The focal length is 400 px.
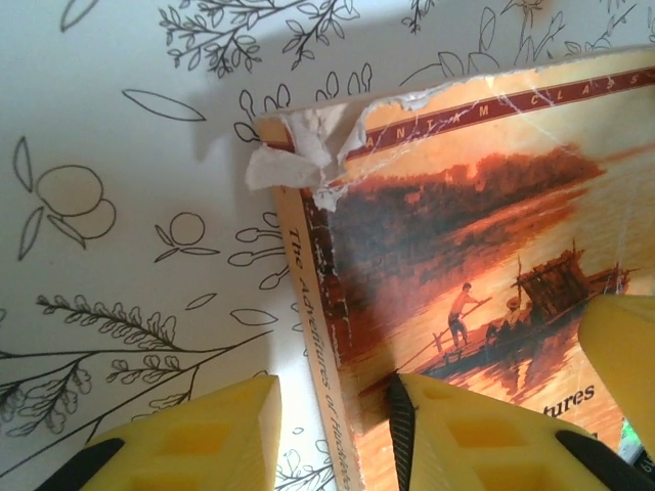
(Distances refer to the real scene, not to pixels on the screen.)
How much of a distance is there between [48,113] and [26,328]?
3.7 cm

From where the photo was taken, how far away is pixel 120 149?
0.228 ft

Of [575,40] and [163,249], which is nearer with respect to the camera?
[163,249]

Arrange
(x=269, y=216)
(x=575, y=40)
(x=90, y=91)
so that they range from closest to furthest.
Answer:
(x=90, y=91), (x=269, y=216), (x=575, y=40)

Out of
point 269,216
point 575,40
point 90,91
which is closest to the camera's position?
point 90,91

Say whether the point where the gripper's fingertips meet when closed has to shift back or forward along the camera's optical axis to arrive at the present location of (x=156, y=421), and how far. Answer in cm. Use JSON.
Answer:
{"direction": "back", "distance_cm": 2.5}

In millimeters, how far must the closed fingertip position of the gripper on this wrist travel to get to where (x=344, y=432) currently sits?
10

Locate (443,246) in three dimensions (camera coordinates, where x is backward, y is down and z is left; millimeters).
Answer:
(-87, 0, -25)

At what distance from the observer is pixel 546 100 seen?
87 mm

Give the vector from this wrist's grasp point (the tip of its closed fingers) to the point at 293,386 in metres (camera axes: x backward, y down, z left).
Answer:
(-0.008, 0.002, 0.011)

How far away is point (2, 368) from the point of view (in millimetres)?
68

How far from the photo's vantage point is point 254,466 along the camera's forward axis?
6.7 centimetres

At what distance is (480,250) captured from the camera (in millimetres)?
92

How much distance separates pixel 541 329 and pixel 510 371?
1.5 centimetres

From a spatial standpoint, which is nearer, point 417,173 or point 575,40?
point 417,173

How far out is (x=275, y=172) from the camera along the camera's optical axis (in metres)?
0.071

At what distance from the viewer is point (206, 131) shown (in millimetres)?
76

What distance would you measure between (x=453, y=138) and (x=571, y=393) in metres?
0.102

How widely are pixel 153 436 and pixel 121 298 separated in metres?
0.026

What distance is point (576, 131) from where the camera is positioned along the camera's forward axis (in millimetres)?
94

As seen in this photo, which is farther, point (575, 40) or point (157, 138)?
point (575, 40)

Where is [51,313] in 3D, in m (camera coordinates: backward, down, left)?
(-0.070, 0.012, 0.050)

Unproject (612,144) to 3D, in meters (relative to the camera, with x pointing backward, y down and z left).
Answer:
(-0.101, -0.026, -0.072)

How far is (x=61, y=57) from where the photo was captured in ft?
0.204

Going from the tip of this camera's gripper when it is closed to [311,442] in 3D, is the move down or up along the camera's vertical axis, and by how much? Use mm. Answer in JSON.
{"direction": "down", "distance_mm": 20}
